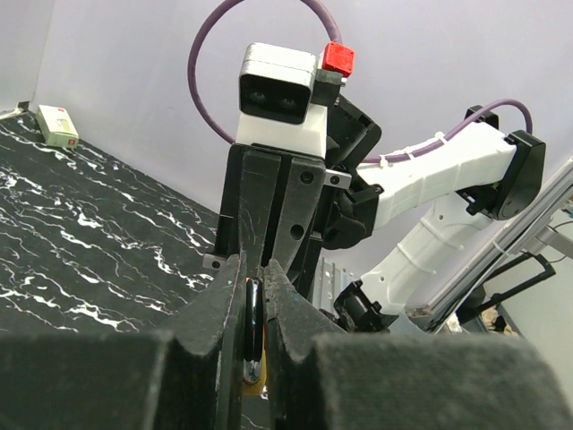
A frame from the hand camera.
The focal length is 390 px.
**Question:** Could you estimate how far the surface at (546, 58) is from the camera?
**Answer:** approximately 710 mm

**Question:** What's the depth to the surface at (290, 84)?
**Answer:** approximately 214 mm

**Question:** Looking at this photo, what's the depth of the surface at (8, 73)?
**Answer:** approximately 729 mm

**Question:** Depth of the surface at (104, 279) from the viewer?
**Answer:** approximately 546 mm

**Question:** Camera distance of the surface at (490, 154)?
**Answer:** approximately 434 mm

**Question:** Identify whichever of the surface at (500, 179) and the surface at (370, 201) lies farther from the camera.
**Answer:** the surface at (500, 179)

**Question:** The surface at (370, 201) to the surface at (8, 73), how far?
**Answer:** approximately 777 mm

